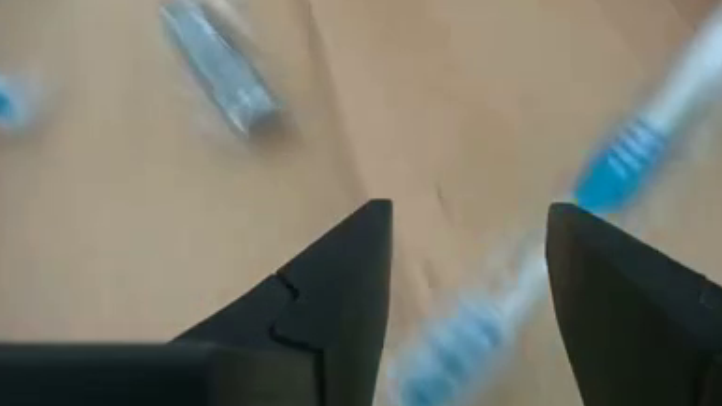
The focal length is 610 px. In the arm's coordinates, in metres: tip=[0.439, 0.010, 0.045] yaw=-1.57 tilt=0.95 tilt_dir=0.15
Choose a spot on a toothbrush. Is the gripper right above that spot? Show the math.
Toothbrush: pixel (438, 377)
Where the gripper would land: (509, 306)
Gap right in the image ≈ -0.016 m
Gap up in the image ≈ -0.019 m
Image right, in the arm's axes = (cos(yaw), sin(yaw)) = (cos(-1.57), sin(-1.57)) = (0.001, -1.000)
Image up, in the arm's axes = (-sin(yaw), cos(yaw)) = (1.000, 0.001)
Move = gap right × image right + gap up × image up = -0.016 × (0.001, -1.000) + (-0.019) × (1.000, 0.001) = (-0.019, 0.016) m
Target = tip + move = (0.439, 0.010) + (-0.019, 0.016) = (0.420, 0.026) m
Distance to move = √((-0.019)² + 0.016²) = 0.025 m
Lined up (within 0.02 m)? 0.025 ≥ 0.02, so no
